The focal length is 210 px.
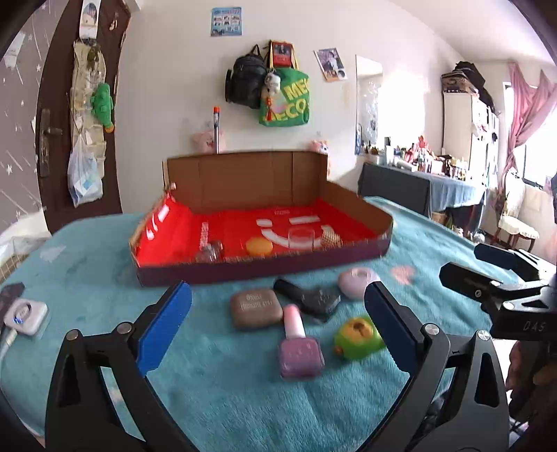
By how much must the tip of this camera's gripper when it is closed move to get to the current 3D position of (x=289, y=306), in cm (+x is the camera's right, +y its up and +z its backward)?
(1.4, -4.9, -7.1)

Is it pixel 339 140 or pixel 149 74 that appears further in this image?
pixel 339 140

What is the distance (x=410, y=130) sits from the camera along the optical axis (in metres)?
1.64

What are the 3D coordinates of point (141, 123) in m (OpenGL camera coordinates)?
(-0.862, 0.631, -1.069)

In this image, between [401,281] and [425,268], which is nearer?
[401,281]

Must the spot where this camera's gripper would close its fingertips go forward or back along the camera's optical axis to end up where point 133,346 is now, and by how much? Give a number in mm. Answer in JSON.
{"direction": "back", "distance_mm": 76}

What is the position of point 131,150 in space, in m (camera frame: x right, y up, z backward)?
(-0.945, 0.469, -1.110)

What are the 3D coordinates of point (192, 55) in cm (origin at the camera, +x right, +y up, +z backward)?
(-53.8, 107.1, -99.2)

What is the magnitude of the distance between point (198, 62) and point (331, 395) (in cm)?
155.9

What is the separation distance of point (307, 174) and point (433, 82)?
2418 millimetres

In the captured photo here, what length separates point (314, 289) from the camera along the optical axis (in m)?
0.22

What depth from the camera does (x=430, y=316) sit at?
181mm

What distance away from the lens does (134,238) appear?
0.22 m

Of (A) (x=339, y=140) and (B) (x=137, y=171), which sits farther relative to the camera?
(A) (x=339, y=140)

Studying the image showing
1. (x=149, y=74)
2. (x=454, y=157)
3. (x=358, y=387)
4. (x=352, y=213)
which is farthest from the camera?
(x=454, y=157)

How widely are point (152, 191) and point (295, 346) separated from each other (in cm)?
141.9

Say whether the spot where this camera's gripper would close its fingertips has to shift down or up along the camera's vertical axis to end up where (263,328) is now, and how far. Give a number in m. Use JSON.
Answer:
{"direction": "down", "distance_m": 0.068}

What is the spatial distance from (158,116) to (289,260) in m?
1.34

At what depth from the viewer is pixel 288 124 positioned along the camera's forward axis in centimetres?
123.0

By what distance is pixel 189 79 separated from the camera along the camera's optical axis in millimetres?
1055

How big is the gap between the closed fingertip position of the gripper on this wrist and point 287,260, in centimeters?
12.1

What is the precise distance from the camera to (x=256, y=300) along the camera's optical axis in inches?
8.01

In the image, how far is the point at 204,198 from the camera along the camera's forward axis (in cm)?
45.6

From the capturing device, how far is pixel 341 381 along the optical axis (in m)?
0.13

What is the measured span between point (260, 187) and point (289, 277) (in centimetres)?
26.6

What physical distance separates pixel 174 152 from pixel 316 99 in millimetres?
1035

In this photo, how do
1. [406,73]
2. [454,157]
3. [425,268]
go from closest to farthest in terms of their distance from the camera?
[425,268] < [406,73] < [454,157]
